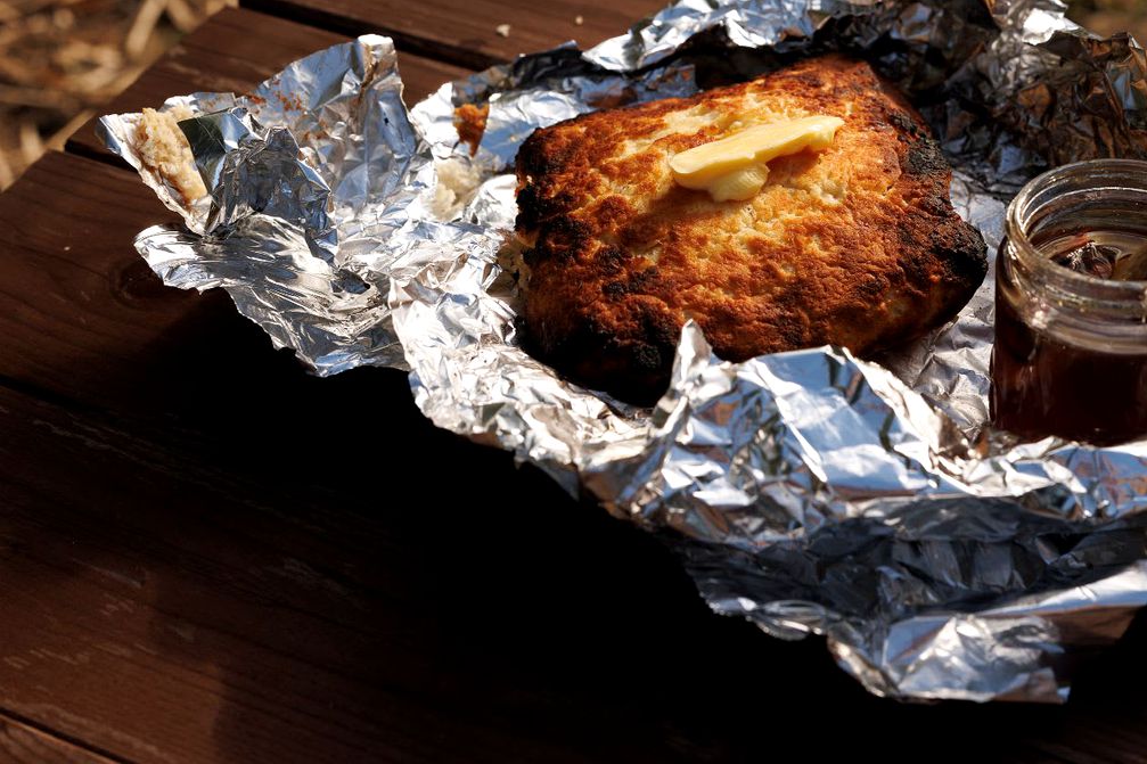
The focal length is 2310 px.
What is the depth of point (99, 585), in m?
0.616
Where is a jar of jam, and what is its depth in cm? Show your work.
Location: (1112, 322)
Endpoints: (1095, 162), (1128, 440)
Span in pixels = √((1128 - 1095)² + (440 - 162)²) = 280 px
Real span ≈ 7.4 cm
Depth = focal length × real span / span in pixels = 2310 × 7.4 / 280 = 61.0 cm
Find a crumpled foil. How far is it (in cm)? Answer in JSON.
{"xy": [850, 430], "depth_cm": 58.7}
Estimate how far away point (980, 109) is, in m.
0.740
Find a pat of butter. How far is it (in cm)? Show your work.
Location: (750, 155)
Endpoints: (678, 181), (841, 121)
Span in pixels = √((841 - 678)² + (181 - 121)²) = 174 px
Real span ≈ 4.9 cm
Depth = focal length × real span / span in pixels = 2310 × 4.9 / 174 = 65.1 cm
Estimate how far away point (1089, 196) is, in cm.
64.5
